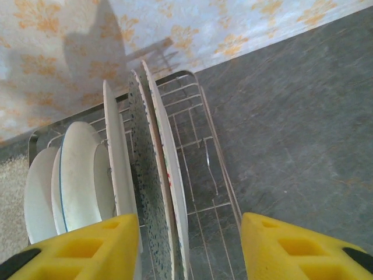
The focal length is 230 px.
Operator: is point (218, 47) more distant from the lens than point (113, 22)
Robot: Yep
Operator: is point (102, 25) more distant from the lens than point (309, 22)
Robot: Nope
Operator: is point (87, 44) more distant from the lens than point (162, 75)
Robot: Nope
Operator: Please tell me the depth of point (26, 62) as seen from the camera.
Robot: 13.2 inches
